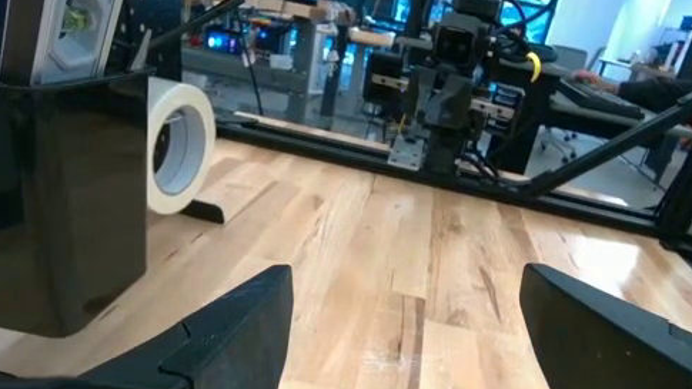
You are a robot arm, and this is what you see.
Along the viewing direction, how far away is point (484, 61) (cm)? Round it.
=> 62 cm.
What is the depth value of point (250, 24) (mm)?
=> 2311 mm.
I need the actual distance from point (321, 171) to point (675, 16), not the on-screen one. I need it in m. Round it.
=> 4.69 m.
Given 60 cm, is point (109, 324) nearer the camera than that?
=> Yes.
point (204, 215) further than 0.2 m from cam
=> Yes.
